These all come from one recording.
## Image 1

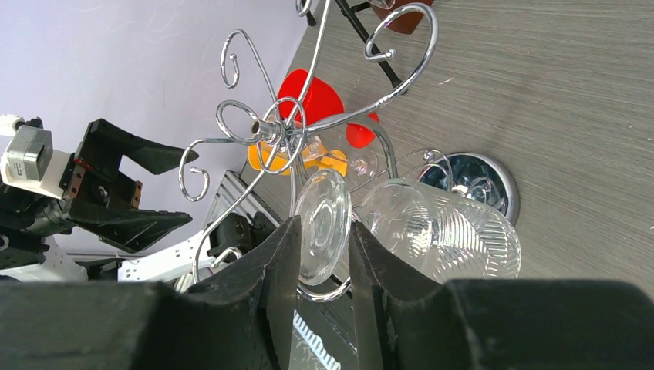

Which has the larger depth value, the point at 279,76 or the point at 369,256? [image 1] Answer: The point at 279,76
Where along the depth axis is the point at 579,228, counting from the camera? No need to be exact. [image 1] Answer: 37 centimeters
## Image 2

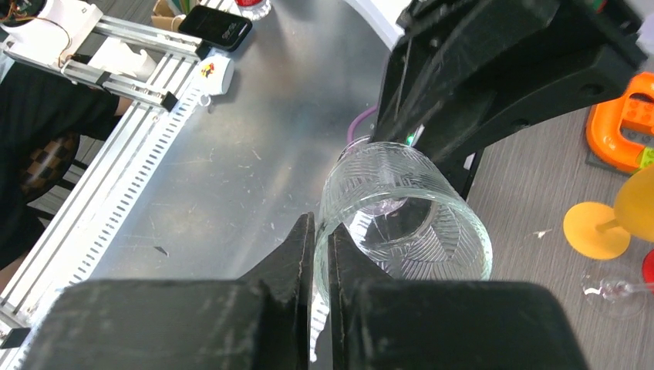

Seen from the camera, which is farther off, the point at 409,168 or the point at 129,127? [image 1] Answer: The point at 129,127
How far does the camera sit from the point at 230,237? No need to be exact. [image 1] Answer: 61 centimeters
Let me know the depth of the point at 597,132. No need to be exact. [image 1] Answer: 37 centimeters
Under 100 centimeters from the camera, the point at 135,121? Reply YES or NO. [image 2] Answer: YES
